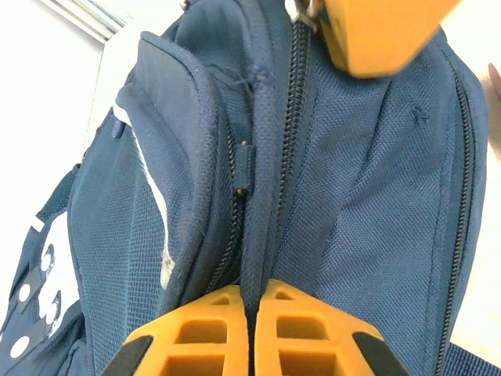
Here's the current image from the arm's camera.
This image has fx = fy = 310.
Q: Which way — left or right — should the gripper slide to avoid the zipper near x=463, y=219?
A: Left.
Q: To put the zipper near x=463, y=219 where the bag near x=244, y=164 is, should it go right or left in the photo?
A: Left.
